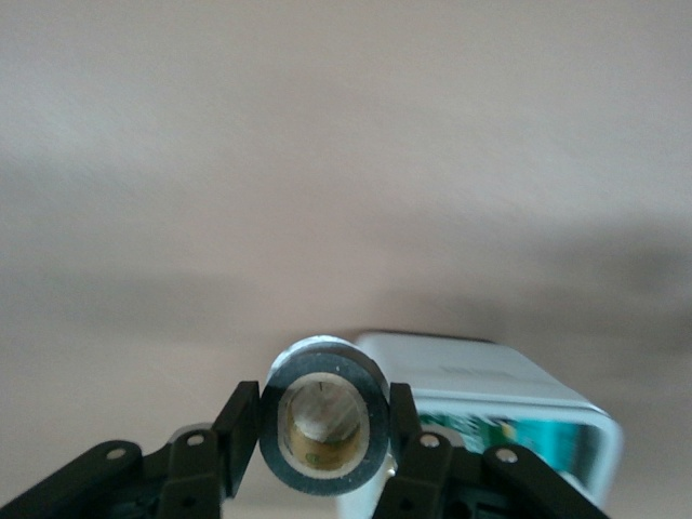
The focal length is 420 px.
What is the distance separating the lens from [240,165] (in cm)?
30.8

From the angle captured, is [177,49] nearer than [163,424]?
Yes

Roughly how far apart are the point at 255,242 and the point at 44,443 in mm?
235

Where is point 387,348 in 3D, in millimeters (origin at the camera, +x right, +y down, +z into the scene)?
(27, 59, 295)

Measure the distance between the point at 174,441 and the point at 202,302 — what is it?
0.719ft

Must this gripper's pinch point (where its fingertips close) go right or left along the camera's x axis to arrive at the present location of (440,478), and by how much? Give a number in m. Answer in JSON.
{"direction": "right", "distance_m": 0.031}

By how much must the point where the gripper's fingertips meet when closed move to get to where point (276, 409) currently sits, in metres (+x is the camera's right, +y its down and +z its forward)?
(-0.016, -0.010, -0.014)

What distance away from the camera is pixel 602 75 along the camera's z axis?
1.061 feet

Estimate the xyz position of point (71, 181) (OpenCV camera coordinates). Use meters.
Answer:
(-0.198, -0.059, 0.297)

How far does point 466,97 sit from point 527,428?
234mm

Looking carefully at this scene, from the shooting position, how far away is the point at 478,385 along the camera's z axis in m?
0.250

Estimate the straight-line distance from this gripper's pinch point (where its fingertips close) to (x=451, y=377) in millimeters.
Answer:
117

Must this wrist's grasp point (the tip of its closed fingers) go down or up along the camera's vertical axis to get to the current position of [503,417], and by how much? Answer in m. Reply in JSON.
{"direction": "down", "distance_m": 0.025}

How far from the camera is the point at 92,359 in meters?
0.323

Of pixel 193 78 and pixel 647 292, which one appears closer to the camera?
pixel 193 78

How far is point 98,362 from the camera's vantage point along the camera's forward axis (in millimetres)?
324

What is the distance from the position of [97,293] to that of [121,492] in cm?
25.3

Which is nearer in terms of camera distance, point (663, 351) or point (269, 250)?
point (269, 250)

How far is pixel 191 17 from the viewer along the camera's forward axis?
0.285 m

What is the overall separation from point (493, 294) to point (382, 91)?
0.607ft

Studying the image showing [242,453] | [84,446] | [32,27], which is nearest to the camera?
[242,453]

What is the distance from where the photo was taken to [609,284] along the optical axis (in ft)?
1.175

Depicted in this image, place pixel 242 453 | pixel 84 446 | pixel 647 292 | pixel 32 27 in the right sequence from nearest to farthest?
1. pixel 242 453
2. pixel 32 27
3. pixel 84 446
4. pixel 647 292

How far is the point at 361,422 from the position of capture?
0.152m

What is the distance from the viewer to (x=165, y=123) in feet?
0.973

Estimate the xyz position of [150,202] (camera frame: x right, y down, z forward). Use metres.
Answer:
(-0.146, -0.045, 0.306)

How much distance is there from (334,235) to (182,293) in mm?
125
